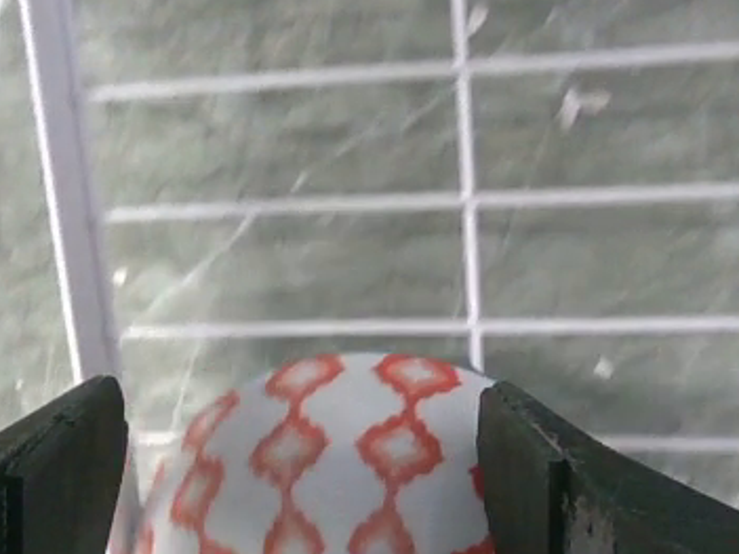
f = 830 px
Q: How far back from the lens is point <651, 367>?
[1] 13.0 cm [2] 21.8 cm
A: [2] 21.8 cm
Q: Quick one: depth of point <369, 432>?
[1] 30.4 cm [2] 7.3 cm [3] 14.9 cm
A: [3] 14.9 cm
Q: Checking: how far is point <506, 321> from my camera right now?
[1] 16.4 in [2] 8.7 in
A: [2] 8.7 in
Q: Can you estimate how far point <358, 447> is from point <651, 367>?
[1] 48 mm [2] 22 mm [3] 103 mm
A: [3] 103 mm
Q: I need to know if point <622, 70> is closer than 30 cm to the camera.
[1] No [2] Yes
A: [2] Yes
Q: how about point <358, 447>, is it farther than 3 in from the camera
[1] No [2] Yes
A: [2] Yes
